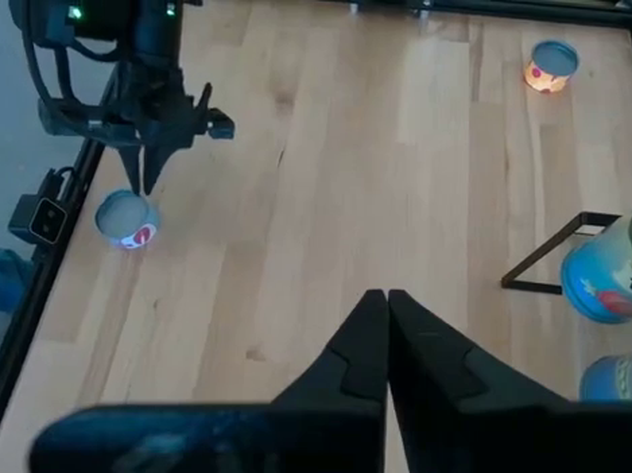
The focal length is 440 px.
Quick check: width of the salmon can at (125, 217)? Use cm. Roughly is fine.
Around 7 centimetres across.
